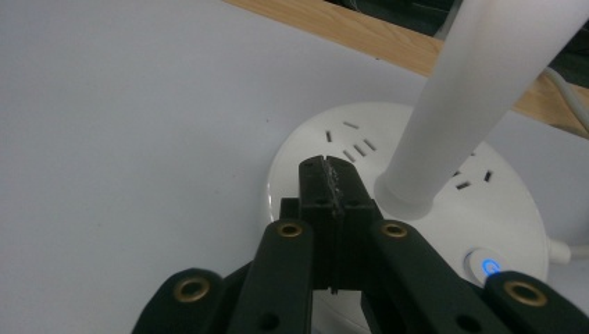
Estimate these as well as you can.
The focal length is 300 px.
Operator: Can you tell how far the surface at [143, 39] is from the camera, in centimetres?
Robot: 23.4 cm
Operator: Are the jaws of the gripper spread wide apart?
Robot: No, they are closed.
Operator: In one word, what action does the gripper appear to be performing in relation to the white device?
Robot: Reaching
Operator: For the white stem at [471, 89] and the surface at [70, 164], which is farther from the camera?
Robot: the surface at [70, 164]
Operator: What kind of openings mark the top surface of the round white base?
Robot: Small dark slots
